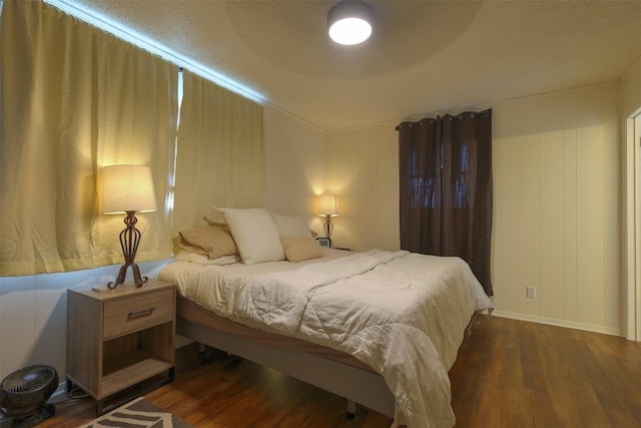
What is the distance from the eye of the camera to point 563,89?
120 inches

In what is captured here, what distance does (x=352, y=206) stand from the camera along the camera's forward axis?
4.39 m

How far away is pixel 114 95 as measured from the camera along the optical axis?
6.70 ft

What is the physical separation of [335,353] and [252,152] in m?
2.30

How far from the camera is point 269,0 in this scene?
181 centimetres

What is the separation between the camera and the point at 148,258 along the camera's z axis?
219 centimetres

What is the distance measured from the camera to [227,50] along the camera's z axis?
7.79 ft

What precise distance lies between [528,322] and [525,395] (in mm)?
1623

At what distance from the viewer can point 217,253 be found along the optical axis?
7.48ft

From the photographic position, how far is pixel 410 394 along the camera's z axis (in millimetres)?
1181

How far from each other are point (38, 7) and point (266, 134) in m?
2.05

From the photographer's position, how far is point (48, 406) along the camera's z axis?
1.66 meters

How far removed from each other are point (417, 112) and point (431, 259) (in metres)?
2.02

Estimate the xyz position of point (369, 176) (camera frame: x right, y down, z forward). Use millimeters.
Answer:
(695, -530, 4246)

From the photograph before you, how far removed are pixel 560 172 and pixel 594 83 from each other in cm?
89

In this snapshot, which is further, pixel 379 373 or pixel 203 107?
pixel 203 107

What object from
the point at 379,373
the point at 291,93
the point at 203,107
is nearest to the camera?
the point at 379,373

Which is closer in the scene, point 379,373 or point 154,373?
point 379,373

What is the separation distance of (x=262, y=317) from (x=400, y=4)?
6.70 ft

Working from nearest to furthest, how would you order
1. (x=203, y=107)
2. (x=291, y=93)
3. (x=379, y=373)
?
(x=379, y=373) < (x=203, y=107) < (x=291, y=93)

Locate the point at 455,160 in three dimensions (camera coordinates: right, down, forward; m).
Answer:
(1.60, -0.63, 3.53)

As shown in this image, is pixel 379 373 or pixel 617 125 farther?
pixel 617 125

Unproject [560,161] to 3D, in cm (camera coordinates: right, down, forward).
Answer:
(249, -54, 307)
